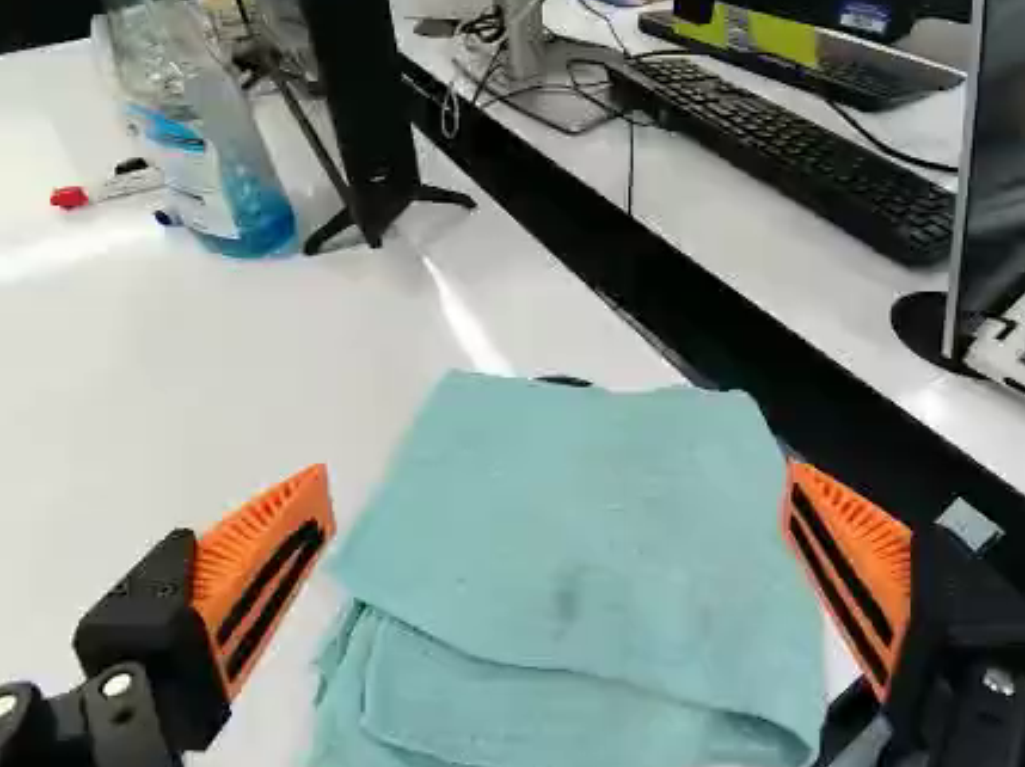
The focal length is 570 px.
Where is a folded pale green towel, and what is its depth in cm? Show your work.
Location: (567, 593)
Edge pixels: (341, 612), (824, 646)
Size in the image = √((824 - 341)² + (646 - 612)²) = 484 px
Actual size ≈ 21.2 cm
Distance from the camera = focal length · actual size / size in the image = 570 · 21.2 / 484 = 25.0 cm
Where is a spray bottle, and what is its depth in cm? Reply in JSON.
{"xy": [187, 91], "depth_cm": 40.2}
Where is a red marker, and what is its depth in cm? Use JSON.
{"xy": [106, 192], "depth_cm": 53.7}
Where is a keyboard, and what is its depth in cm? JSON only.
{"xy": [792, 154], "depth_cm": 53.2}
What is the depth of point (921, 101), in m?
0.695
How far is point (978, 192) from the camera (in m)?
0.330
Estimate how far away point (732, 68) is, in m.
0.765
